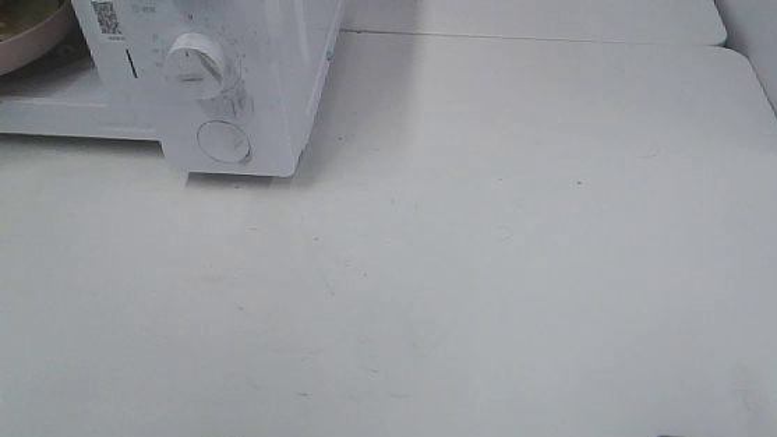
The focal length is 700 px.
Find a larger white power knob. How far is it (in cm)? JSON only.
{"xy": [200, 70], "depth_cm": 43.4}
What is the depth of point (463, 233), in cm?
50.4
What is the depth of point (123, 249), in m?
0.49
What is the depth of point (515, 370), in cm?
42.4
